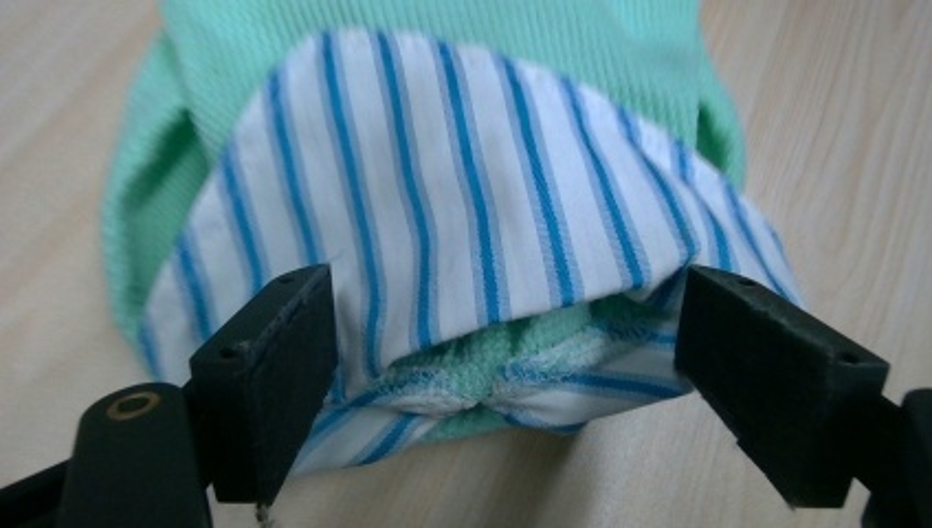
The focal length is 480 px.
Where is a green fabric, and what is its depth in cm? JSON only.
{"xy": [623, 45], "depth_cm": 10.7}
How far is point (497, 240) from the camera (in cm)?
8.8
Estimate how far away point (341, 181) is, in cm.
9.7
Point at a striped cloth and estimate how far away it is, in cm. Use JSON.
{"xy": [431, 168], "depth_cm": 9.4}
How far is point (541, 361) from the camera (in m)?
0.091
